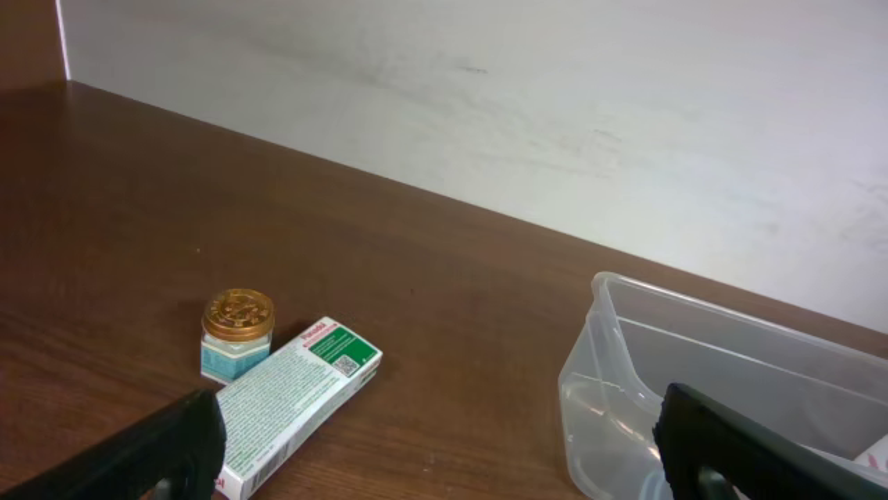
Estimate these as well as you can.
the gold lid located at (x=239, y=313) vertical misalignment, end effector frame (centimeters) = 7.8 down
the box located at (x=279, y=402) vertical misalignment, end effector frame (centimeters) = 11.2 down
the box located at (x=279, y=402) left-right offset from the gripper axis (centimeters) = 9.1 to the left
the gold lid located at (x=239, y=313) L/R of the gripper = left
